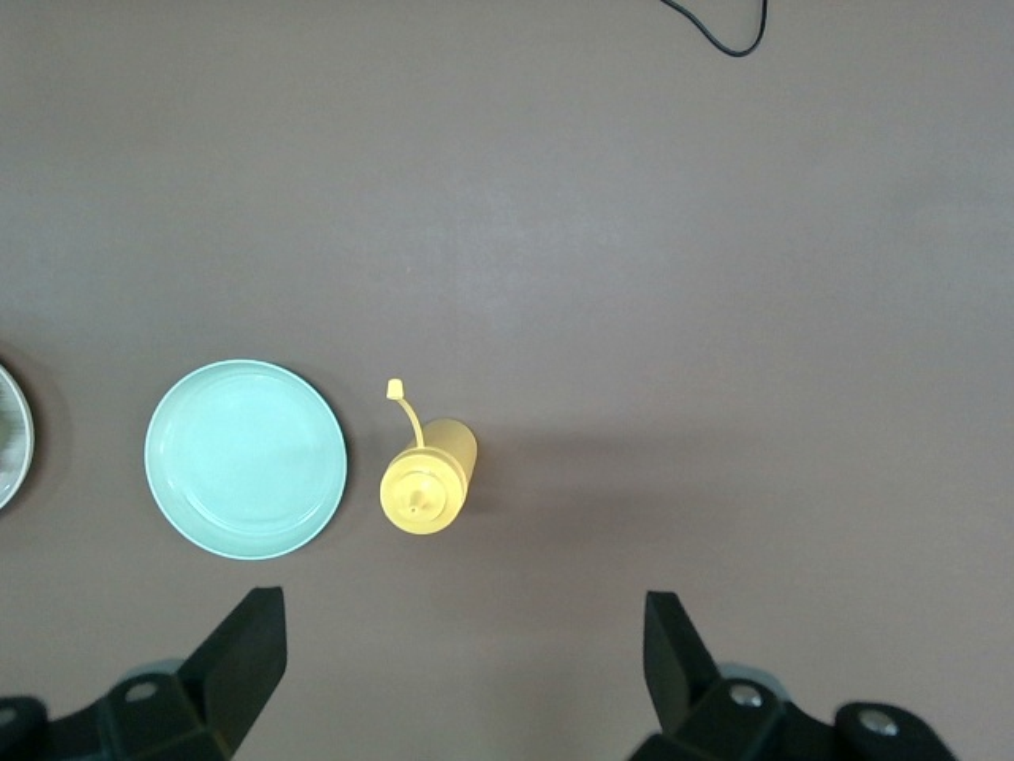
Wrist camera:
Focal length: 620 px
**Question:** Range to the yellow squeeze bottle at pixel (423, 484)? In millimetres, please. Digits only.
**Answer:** 438

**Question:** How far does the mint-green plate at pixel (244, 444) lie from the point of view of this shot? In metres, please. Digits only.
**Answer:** 0.607

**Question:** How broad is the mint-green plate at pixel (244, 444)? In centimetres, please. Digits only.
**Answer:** 19.6

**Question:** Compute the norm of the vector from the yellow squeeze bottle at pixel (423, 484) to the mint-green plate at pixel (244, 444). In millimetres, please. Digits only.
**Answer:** 263

